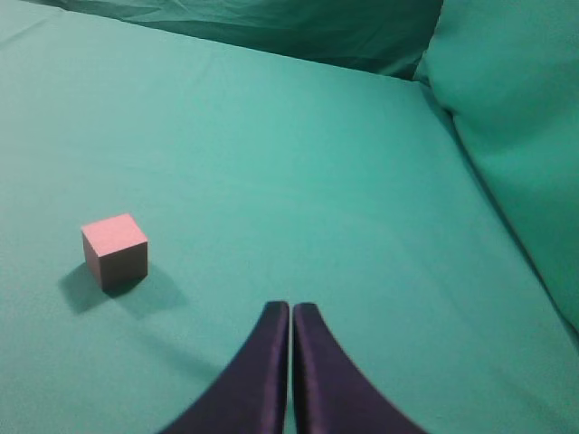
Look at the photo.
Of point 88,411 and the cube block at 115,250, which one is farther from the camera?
cube block at 115,250
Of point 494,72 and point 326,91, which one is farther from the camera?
point 326,91
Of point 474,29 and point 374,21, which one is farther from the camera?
point 374,21
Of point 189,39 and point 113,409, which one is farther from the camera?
point 189,39
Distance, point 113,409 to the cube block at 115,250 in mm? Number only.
85
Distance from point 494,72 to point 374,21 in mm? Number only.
272
